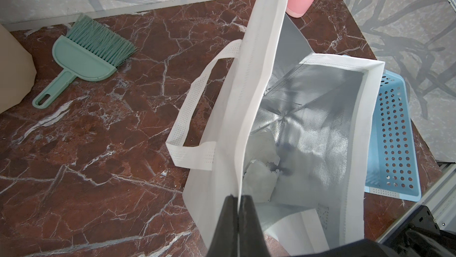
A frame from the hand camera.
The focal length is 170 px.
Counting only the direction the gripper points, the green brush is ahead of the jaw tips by 30.3 centimeters.
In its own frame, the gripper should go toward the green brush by 30.7 centimeters to the left and 3.1 centimeters up.
